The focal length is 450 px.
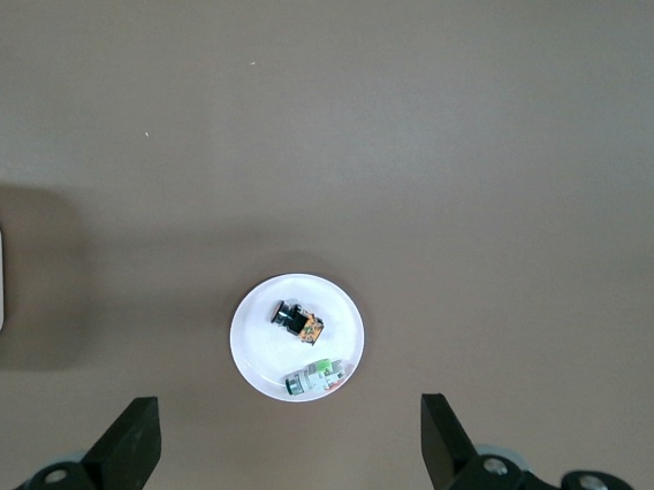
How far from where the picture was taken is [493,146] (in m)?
0.611

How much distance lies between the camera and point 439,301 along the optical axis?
0.638 meters

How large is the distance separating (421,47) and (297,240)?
30.6 cm

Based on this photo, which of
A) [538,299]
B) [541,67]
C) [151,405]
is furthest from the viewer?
[538,299]

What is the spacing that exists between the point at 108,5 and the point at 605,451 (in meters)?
0.951

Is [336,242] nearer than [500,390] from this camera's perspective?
Yes

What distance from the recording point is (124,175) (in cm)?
58.8

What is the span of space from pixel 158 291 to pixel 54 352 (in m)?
0.173

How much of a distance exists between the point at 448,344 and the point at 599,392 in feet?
0.814

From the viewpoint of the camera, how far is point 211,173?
59.4 cm

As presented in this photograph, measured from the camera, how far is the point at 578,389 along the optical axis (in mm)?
671

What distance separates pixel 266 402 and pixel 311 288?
0.599 feet

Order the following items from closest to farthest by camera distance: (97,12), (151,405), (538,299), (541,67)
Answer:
(151,405), (97,12), (541,67), (538,299)

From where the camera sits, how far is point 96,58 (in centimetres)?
56.4

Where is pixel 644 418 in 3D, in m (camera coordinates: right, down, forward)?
(0.484, 0.264, 0.684)

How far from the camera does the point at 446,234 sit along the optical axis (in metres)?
0.624

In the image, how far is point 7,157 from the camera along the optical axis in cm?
57.5

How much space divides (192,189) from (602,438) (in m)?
0.714

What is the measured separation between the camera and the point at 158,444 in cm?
15.0

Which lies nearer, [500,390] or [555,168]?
[555,168]

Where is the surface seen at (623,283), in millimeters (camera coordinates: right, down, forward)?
(431, 56, 650)

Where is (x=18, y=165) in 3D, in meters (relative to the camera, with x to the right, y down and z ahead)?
(-0.409, -0.106, 0.577)
